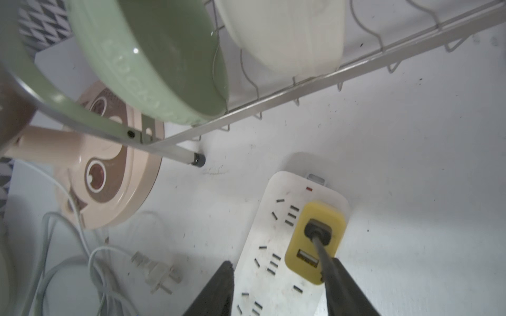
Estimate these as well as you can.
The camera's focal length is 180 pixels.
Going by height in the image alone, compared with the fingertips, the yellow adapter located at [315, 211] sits higher.
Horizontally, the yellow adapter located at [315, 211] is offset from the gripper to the right.
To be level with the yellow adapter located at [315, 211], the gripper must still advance 3 centimeters.
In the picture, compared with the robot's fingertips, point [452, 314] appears lower.
